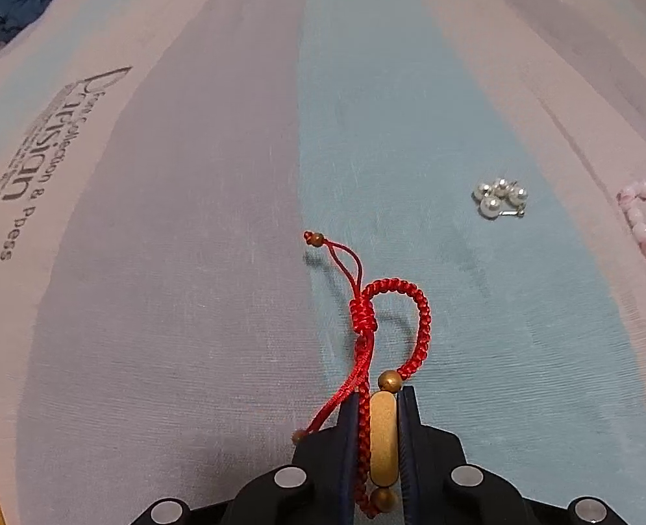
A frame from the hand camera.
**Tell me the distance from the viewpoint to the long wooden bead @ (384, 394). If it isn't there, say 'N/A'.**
The long wooden bead @ (384, 394) sits about 112 mm away.

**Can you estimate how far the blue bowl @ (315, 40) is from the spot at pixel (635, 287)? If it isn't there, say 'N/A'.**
N/A

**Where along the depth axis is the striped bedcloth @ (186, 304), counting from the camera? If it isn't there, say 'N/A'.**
That's 174 mm.

